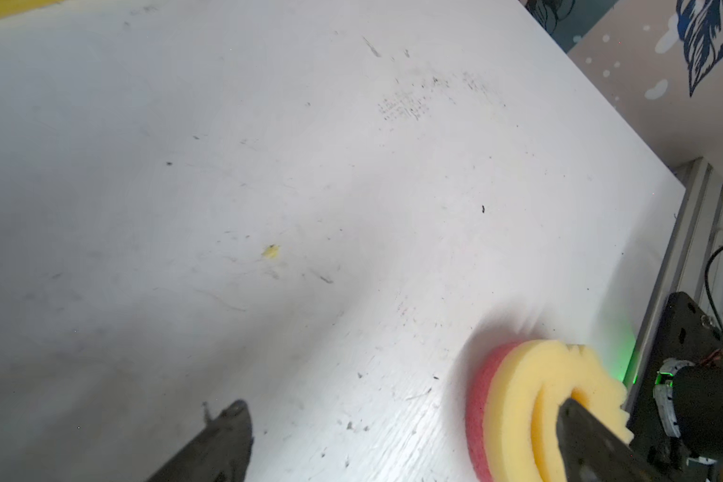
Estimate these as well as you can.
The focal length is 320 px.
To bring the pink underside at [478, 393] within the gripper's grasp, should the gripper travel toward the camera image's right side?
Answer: yes
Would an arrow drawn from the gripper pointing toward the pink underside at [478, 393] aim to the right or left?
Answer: right
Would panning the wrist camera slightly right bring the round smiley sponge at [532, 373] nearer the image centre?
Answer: yes
